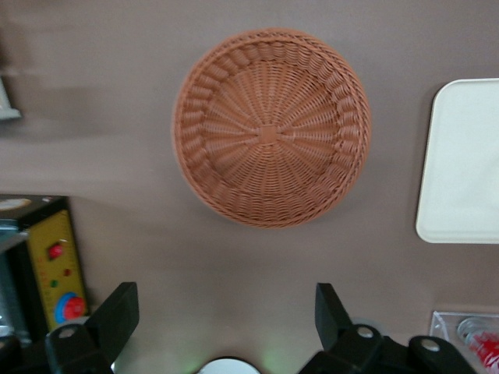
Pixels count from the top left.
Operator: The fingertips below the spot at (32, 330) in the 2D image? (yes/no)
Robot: No.
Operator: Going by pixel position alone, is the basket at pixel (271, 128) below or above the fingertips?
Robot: Above.
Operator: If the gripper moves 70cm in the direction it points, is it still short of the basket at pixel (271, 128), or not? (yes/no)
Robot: No.
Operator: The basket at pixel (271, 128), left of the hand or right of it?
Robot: Right.
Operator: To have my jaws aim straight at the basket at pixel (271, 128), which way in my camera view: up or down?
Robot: Up.
